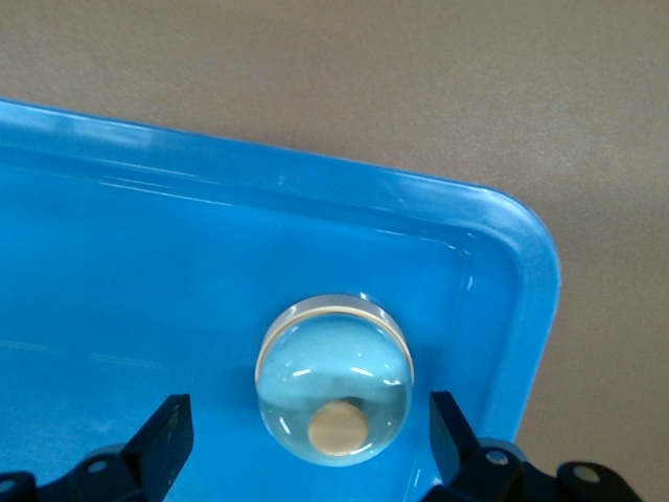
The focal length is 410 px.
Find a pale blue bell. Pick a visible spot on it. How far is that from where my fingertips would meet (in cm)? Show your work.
Where the fingertips would meet: pixel (310, 400), depth ≈ 16.4 cm
Pale blue bell: pixel (335, 382), depth ≈ 13.6 cm
Ahead = object depth - fingertip depth = 13.6 - 16.4 = -2.8 cm
Right of the fingertips ≈ 1.0 cm
Down from the fingertips ≈ -1.6 cm
Straight-line distance = √(ahead² + right² + down²) = √((-2.8)² + 1.0² + (-1.6)²) = 3.4 cm
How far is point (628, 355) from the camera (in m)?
0.177
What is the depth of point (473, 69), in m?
0.149
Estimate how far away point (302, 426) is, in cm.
13.6
